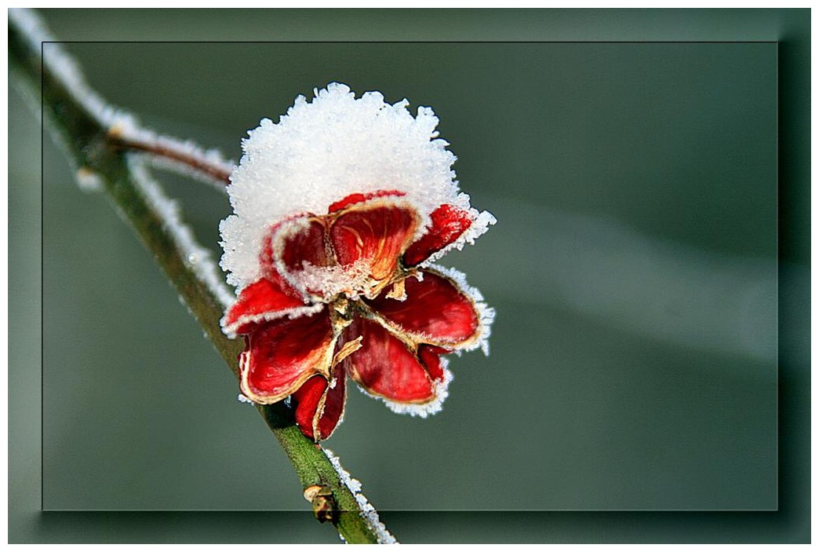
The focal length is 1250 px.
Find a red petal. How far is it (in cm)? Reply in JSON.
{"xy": [431, 311], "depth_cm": 7.5}
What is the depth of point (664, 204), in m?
0.087
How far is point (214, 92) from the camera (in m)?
0.086
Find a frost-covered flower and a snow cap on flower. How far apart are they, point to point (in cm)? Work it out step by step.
Frost-covered flower: pixel (348, 257), depth ≈ 7.3 cm
Snow cap on flower: pixel (335, 169), depth ≈ 7.6 cm
Gap across the image ≈ 0.5 cm
Depth gap = 7.6 - 7.3 = 0.3 cm
Distance = sqrt(gap across the image^2 + depth gap^2) = sqrt(0.5^2 + 0.3^2) = 0.6 cm
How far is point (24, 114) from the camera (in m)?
0.086
